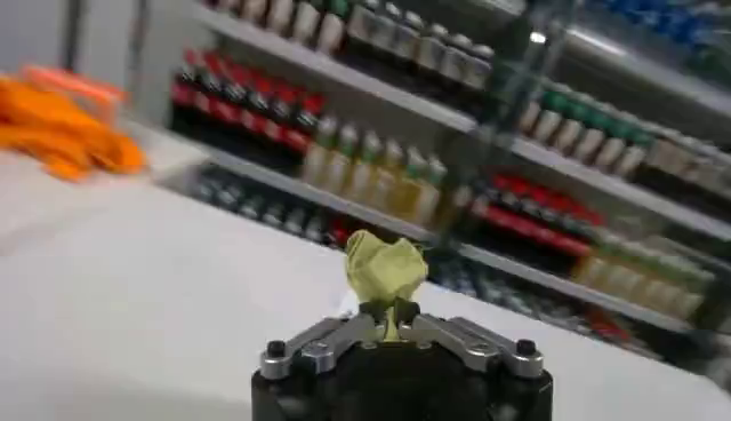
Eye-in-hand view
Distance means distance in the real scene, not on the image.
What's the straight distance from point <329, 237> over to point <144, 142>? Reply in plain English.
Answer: The actual distance between point <329, 237> and point <144, 142> is close to 0.602 m.
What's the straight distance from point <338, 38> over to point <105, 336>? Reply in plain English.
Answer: The actual distance between point <338, 38> and point <105, 336> is close to 0.968 m.
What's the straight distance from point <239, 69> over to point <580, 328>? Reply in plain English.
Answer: The actual distance between point <239, 69> and point <580, 328> is close to 1.441 m.
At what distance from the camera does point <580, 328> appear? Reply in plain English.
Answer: The z-distance from the camera to point <580, 328> is 1.315 m.
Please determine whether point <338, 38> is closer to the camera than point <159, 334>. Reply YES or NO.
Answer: NO
